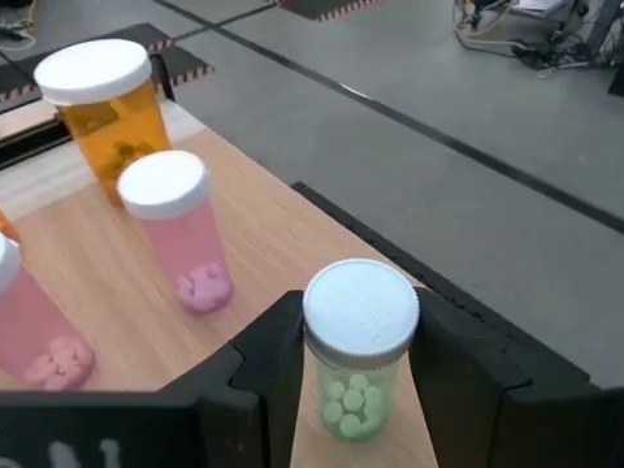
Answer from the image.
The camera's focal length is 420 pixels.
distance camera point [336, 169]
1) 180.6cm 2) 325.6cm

1

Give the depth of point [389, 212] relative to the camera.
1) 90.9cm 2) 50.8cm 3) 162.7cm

3

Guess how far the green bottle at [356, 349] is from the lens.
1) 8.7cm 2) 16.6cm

1

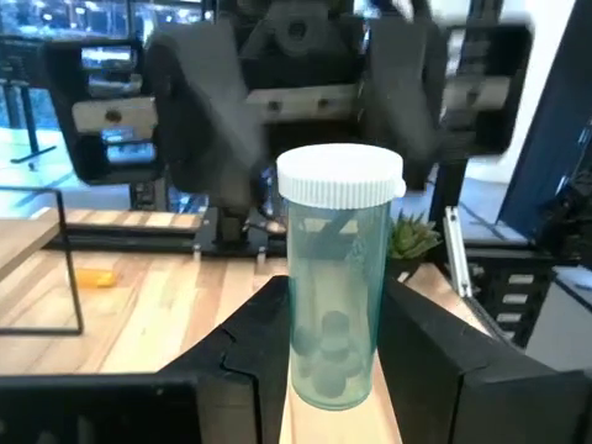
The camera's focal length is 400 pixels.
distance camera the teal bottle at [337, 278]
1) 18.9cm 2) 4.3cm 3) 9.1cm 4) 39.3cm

3

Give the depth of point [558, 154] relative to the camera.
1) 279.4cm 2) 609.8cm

1

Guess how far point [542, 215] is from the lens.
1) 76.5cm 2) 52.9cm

1

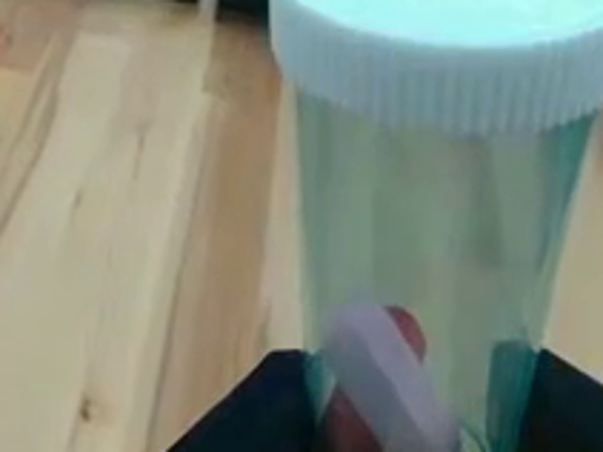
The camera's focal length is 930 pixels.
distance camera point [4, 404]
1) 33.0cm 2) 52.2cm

1

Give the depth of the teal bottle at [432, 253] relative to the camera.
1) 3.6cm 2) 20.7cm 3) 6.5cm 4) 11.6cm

3

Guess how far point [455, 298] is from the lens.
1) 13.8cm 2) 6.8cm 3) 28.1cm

2

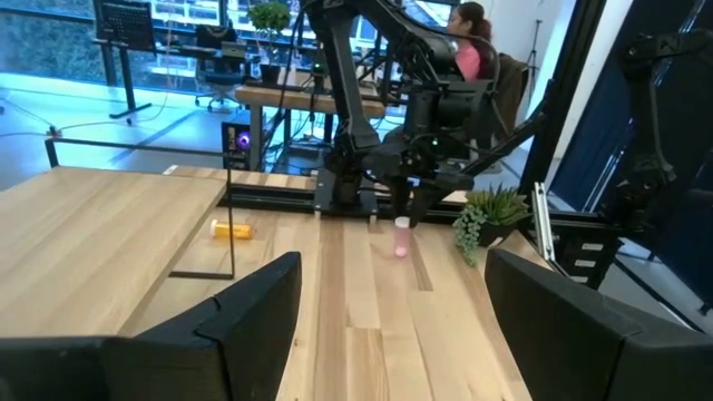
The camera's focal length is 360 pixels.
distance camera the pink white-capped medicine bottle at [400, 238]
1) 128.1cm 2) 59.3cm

2

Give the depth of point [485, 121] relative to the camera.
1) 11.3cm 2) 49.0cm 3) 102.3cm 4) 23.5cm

2

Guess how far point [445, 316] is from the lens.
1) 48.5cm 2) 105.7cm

1

